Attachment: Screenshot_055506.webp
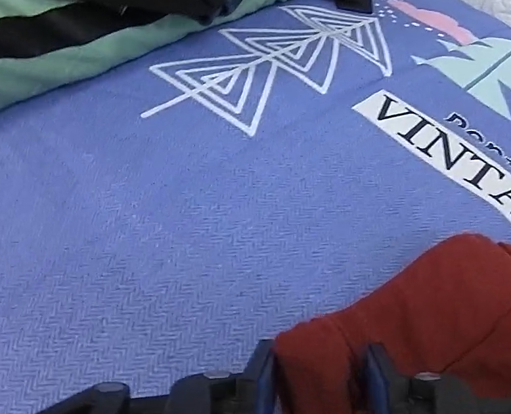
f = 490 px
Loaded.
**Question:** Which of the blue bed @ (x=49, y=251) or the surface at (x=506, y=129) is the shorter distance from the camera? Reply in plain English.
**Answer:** The blue bed @ (x=49, y=251), it seems.

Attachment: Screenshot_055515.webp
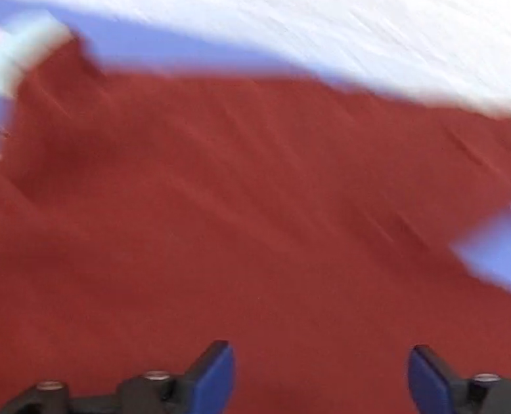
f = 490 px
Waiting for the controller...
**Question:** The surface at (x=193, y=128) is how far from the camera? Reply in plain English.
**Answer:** It's about 0.34 metres away.

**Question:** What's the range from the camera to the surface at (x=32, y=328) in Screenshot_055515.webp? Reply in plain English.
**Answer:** I'd estimate 0.21 metres.

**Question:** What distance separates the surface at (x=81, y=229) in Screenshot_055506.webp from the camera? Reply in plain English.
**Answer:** Roughly 0.20 metres from the viewpoint.

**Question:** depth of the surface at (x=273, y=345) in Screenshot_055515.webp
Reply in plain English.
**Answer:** The camera is 0.23 metres from the surface at (x=273, y=345) in Screenshot_055515.webp.

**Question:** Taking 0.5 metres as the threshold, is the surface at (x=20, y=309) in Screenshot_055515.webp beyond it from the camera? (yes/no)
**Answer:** No.

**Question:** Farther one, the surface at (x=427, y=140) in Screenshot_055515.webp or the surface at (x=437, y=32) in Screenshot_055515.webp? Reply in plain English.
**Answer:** The surface at (x=437, y=32) in Screenshot_055515.webp is further.

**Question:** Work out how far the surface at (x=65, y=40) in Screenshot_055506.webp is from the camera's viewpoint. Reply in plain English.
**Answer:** It's about 0.25 metres away.

